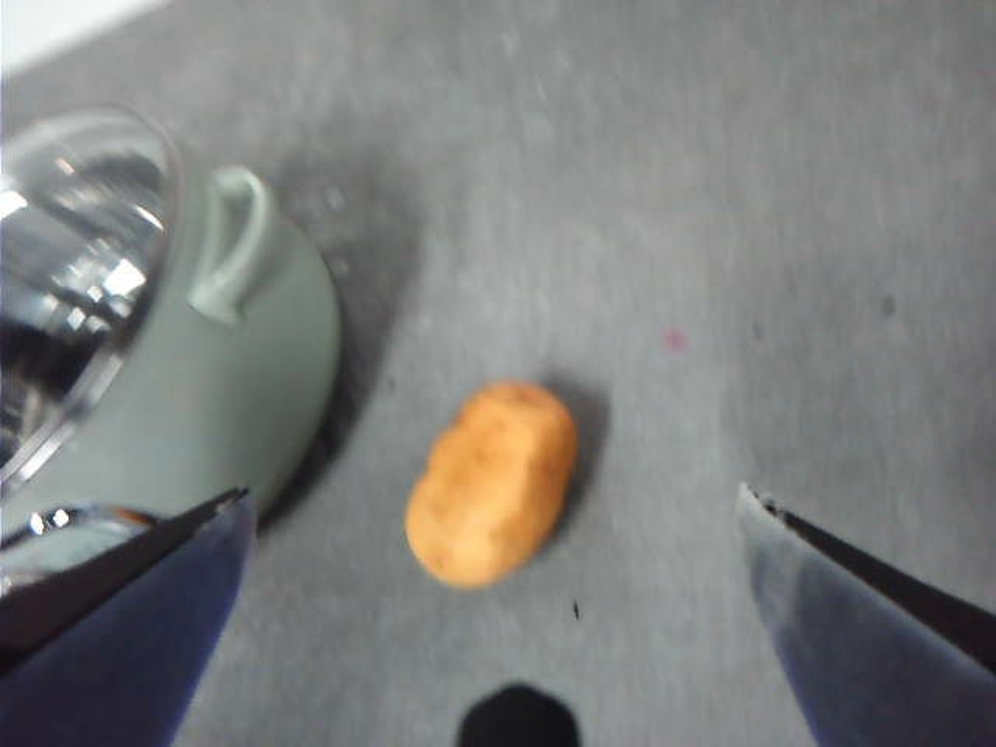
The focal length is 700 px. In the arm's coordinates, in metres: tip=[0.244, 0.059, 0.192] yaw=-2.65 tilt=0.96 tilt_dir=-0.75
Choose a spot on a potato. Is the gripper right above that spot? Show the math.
Potato: pixel (486, 505)
Spot straight below the gripper: (698, 647)
Offset right in the picture ≈ -0.068 m
Offset up in the picture ≈ 0.049 m
Picture right, in the arm's axes = (cos(yaw), sin(yaw)) = (cos(-2.65), sin(-2.65)) = (-0.882, -0.472)
Picture up, in the arm's axes = (-sin(yaw), cos(yaw)) = (0.472, -0.882)
Move = offset right * picture right + offset up * picture up = -0.068 * (-0.882, -0.472) + 0.049 * (0.472, -0.882) = (0.083, -0.011) m
Goal = tip + move = (0.244, 0.059) + (0.083, -0.011) = (0.327, 0.048) m
Distance to move = sqrt(0.083^2 + (-0.011)^2) = 0.084 m
Lined up (within 0.02 m)? 0.084 >= 0.02, so no
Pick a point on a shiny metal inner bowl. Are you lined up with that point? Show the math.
Shiny metal inner bowl: pixel (87, 182)
Spot straight below the gripper: (698, 647)
Offset right in the picture ≈ -0.289 m
Offset up in the picture ≈ 0.244 m
Picture right, in the arm's axes = (cos(yaw), sin(yaw)) = (cos(-2.65), sin(-2.65)) = (-0.882, -0.472)
Picture up, in the arm's axes = (-sin(yaw), cos(yaw)) = (0.472, -0.882)
Move = offset right * picture right + offset up * picture up = -0.289 * (-0.882, -0.472) + 0.244 * (0.472, -0.882) = (0.370, -0.079) m
Goal = tip + move = (0.244, 0.059) + (0.370, -0.079) = (0.614, -0.020) m
Distance to move = sqrt(0.370^2 + (-0.079)^2) = 0.378 m
Lined up (within 0.02 m)? 0.378 >= 0.02, so no
